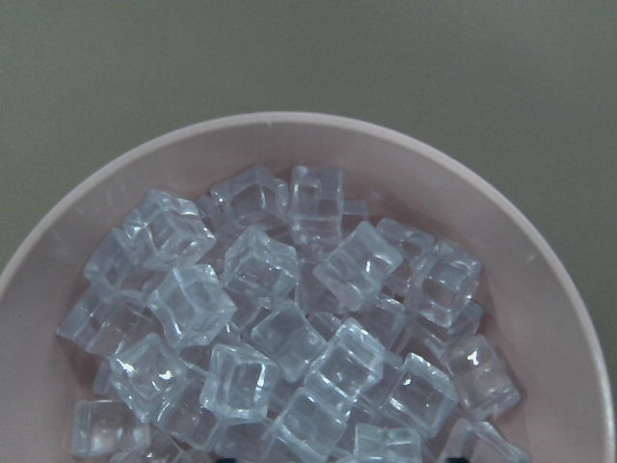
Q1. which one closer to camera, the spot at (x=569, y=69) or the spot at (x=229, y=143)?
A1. spot at (x=229, y=143)

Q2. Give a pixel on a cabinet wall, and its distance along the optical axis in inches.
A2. No cabinet wall in this image

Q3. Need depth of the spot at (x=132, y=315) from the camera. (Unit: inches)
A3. 6.5

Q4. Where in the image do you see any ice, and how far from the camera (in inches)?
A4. (x=290, y=329), 6.8 inches

